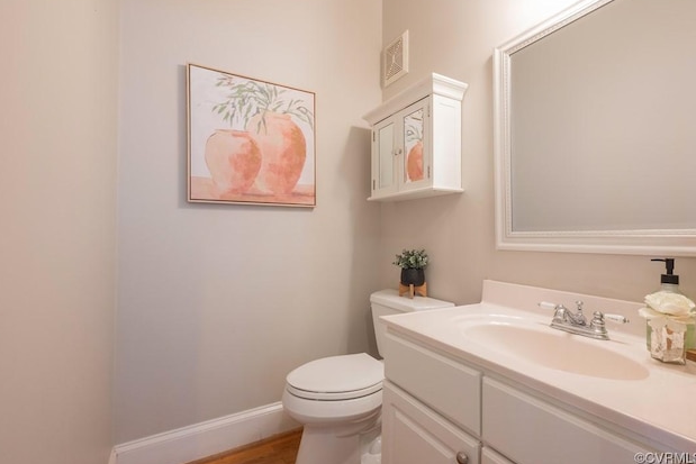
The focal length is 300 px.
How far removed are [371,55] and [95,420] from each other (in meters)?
2.19

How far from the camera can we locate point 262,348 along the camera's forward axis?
61.4 inches

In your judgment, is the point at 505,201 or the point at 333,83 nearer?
the point at 505,201

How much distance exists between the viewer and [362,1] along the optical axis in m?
1.87

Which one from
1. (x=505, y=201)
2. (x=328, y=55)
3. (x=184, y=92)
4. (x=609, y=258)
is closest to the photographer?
(x=609, y=258)

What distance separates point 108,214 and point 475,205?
1.46 m

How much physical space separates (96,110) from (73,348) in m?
0.69

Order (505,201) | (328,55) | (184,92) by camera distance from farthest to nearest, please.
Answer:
(328,55), (184,92), (505,201)

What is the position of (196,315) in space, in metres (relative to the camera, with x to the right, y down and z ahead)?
(-0.72, 0.39, 1.41)

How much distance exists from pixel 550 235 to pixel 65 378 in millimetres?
1409

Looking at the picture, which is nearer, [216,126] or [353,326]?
[216,126]

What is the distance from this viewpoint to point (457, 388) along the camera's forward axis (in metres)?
0.73

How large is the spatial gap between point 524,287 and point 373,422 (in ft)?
2.67

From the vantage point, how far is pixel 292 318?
1637 mm

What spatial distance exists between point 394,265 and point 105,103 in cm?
150

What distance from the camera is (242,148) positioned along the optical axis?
4.88 feet

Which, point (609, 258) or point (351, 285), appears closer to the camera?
point (609, 258)

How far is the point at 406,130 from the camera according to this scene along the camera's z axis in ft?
4.81

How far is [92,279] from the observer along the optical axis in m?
0.89

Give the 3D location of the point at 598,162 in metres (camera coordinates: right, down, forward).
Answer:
(0.78, -0.22, 0.94)

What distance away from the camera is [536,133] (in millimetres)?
1097

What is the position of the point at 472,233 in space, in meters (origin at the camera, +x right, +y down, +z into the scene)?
(0.55, 0.01, 1.33)

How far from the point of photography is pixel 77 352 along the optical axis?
2.42 ft
